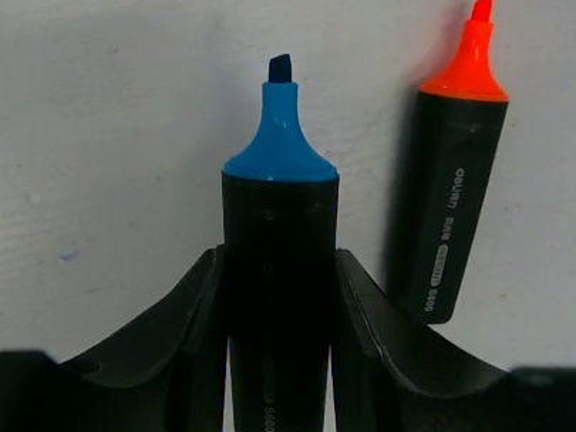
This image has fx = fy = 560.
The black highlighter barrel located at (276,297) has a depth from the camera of 13.0 cm.
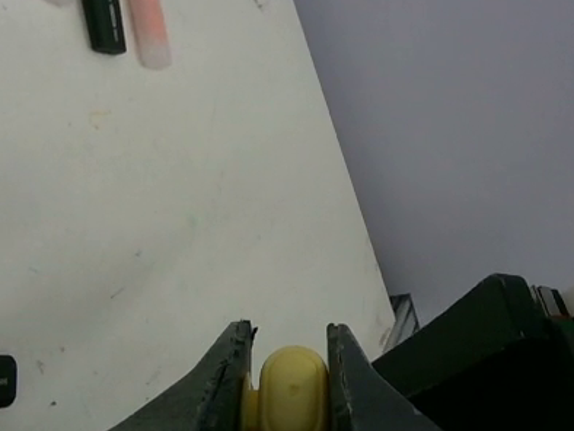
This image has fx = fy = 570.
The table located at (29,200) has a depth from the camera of 30.7 cm.
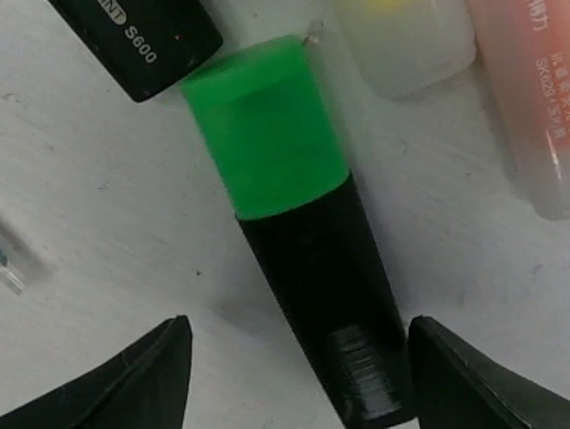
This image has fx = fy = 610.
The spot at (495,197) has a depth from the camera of 14.0 cm.
